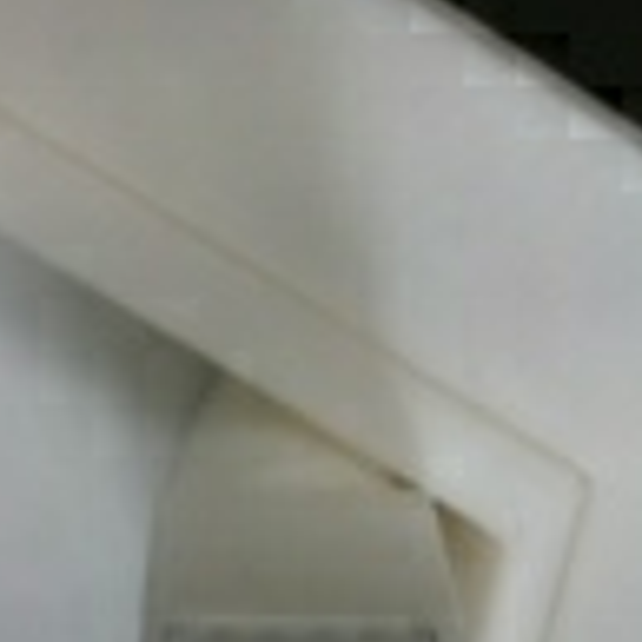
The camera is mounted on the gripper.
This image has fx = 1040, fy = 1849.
Operator: Camera distance of the spot at (9, 89)? A rough figure will do. Reply in plain English.
Robot: Roughly 109 mm.
Operator: Out of the spot at (565, 512) and the spot at (215, 605), which is closer in? Reply in plain English.
Robot: The closer one is the spot at (215, 605).
Operator: Tell me how far it is between the spot at (301, 565) and the spot at (618, 605). A rough figure will do. Reply in plain English.
Robot: Looks like 45 mm.
Operator: What distance separates the spot at (605, 188) from the camera? A rough figure will do. Reply in plain English.
Robot: 116 mm, roughly.
Operator: Measure the straight-line distance from the spot at (605, 188) to the spot at (9, 89). A rough figure will do. Reply in plain English.
Robot: About 64 mm apart.
